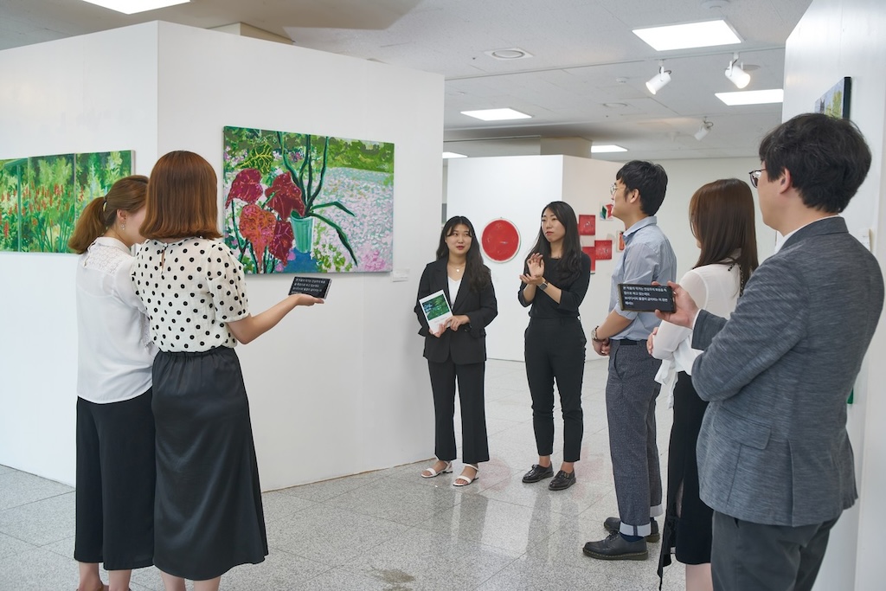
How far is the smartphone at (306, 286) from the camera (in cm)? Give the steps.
Edge pixels: (291, 284), (328, 289)
Physical size across the line of sight ≈ 13.4 cm
Apparent size = √((328 − 291)² + (289 − 284)²) = 37 px
Focal length ≈ 790 px
Depth = focal length × physical size / apparent size = 790 × 13.4 / 37 = 286.1 cm
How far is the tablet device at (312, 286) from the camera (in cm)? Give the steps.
Edge pixels: (291, 284), (328, 289)
Physical size across the line of sight ≈ 13.4 cm
Apparent size = √((328 − 291)² + (289 − 284)²) = 37 px
Depth = focal length × physical size / apparent size = 790 × 13.4 / 37 = 286.1 cm
